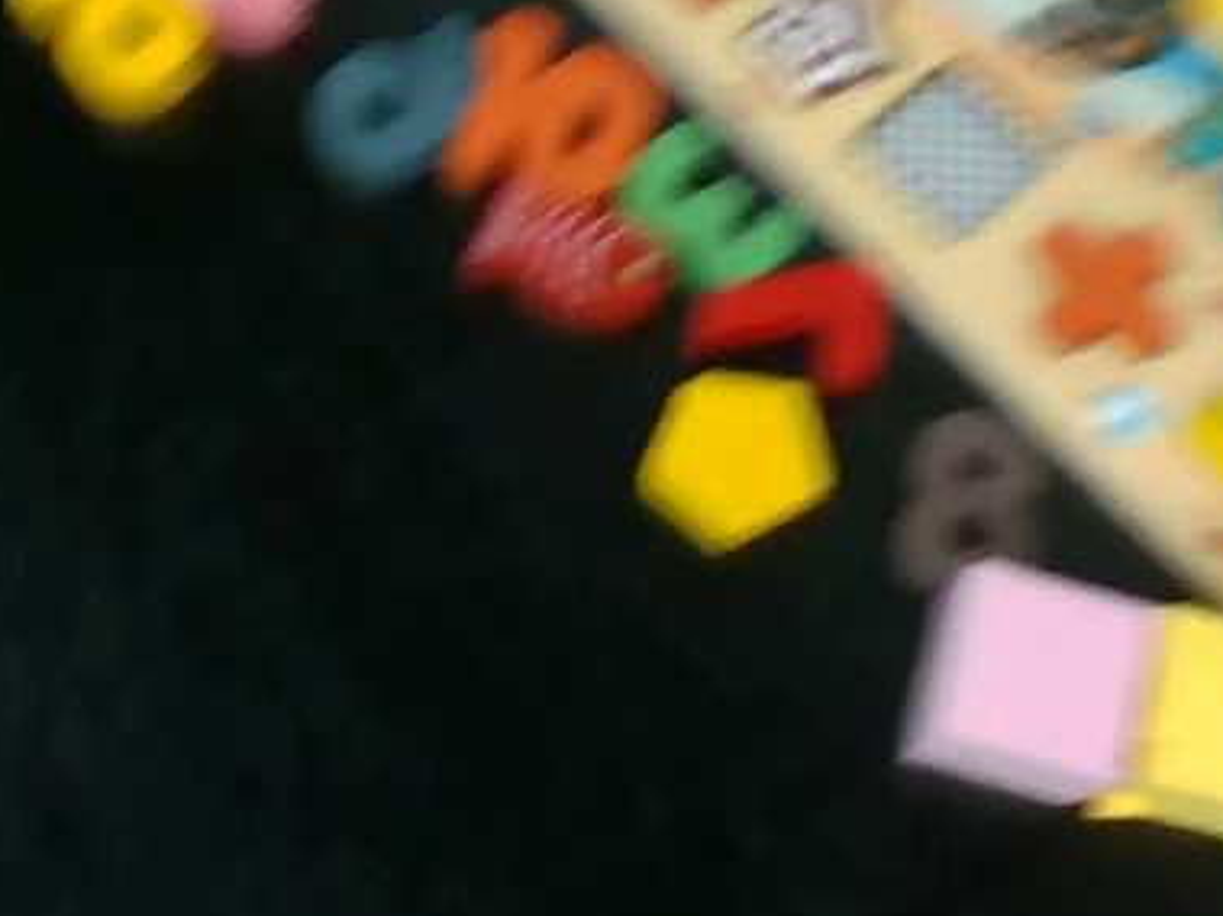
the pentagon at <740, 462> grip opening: 1.7 inches
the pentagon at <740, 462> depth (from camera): 15.7 inches
